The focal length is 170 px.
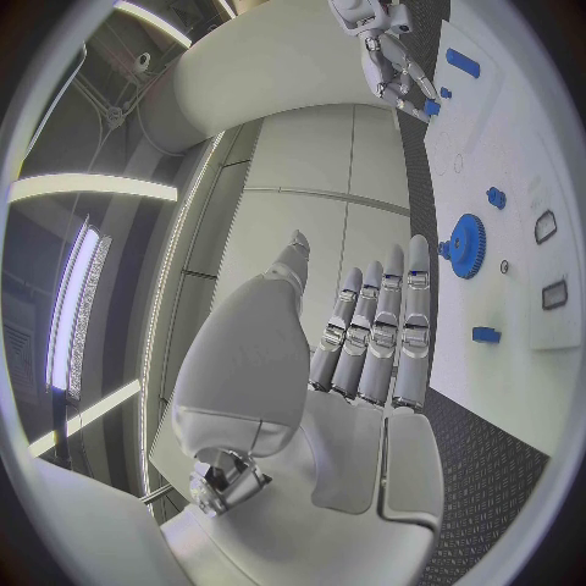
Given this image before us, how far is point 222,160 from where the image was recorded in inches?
62.25

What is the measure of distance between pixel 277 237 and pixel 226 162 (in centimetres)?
127.3

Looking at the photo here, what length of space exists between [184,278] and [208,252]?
354 millimetres

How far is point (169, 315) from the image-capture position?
135.3 centimetres

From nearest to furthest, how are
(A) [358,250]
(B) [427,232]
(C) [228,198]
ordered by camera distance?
(B) [427,232] < (A) [358,250] < (C) [228,198]

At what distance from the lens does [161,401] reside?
124.5cm

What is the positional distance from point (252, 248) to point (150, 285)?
45.50 inches

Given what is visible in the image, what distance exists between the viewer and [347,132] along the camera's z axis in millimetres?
964

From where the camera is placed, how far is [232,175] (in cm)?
149.8

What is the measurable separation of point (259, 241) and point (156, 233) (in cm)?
129.9

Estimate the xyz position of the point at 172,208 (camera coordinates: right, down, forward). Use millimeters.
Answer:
(-1254, -719, 1327)

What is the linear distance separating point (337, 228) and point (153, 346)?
1.76 metres

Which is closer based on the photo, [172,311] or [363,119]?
[363,119]

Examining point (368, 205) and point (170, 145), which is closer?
point (368, 205)

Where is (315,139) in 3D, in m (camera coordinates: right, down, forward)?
(0.150, -0.934, 1.022)

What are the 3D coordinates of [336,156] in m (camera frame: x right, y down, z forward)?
(0.281, -0.767, 0.967)

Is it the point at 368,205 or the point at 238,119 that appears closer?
the point at 368,205

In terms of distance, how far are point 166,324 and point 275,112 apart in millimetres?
1860

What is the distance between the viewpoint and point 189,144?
132.5cm

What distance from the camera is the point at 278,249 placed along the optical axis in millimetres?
1006

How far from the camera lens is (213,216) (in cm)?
149.7

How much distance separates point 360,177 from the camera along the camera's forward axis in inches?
35.94

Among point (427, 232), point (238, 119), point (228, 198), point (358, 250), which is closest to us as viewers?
point (427, 232)
